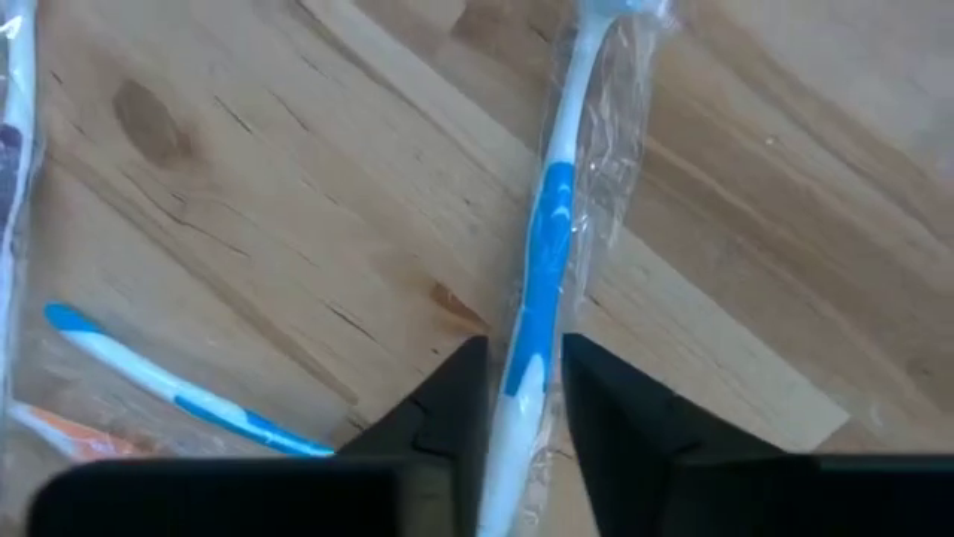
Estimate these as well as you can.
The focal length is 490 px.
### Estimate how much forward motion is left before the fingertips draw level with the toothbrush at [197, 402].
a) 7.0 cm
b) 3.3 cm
b

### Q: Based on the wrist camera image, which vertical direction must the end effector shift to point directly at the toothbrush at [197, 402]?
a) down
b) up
a

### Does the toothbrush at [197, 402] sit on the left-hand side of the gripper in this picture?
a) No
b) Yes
b

